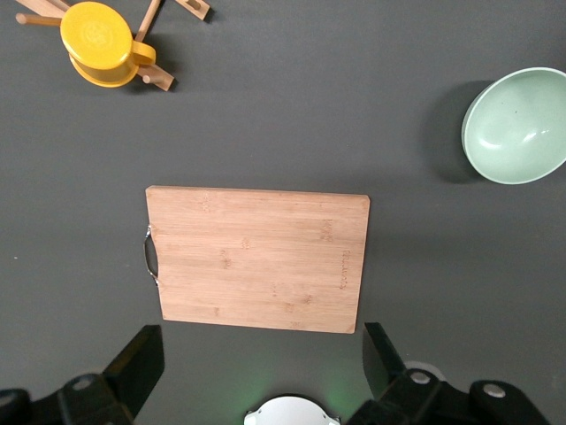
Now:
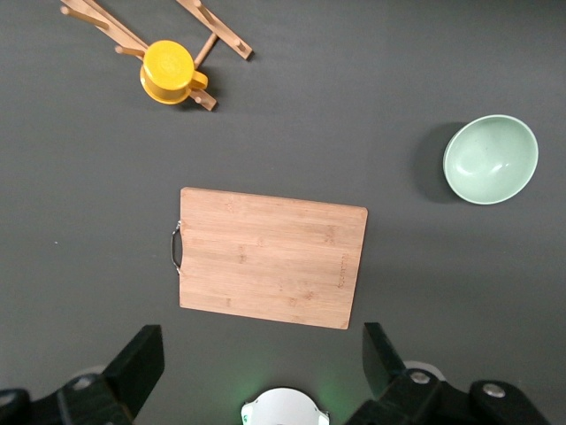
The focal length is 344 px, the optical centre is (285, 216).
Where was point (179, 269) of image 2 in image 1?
[156, 279]
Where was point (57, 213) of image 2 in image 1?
[11, 226]
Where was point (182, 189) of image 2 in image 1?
[147, 189]
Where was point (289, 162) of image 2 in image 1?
[271, 147]
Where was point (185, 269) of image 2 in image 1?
[163, 279]
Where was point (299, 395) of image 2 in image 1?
[305, 402]
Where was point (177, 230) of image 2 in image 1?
[148, 236]
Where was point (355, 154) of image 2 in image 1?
[350, 131]
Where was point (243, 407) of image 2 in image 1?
[246, 417]
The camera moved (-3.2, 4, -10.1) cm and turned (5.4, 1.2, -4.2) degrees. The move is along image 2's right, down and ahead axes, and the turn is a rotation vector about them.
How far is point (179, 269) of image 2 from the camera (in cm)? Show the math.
In image 1: (156, 279)
Lens distortion: small
With the camera's turn undone = (156, 279) rotated by (-5.4, -1.2, 4.2) degrees = (139, 304)
Shift in x = 139 - 179 = -40 px
Pixels from centre = 139 - 285 = -146 px
Depth = (focal length * move right - pixels from centre * move ahead) / shift = (344 * (-3.2) - (-146) * (-10.1)) / (-40) = (-1100.8 - 1474.6) / (-40) = -2575.4 / (-40) = 64.4 cm
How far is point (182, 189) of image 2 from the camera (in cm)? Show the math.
In image 1: (147, 189)
Lens distortion: small
With the camera's turn undone = (147, 189) rotated by (-5.4, -1.2, 4.2) degrees = (140, 211)
Shift in x = 140 - 182 = -42 px
Pixels from centre = 140 - 285 = -145 px
Depth = (focal length * move right - pixels from centre * move ahead) / shift = (344 * (-3.2) - (-145) * (-10.1)) / (-42) = (-1100.8 - 1464.5) / (-42) = -2565.3 / (-42) = 61.1 cm
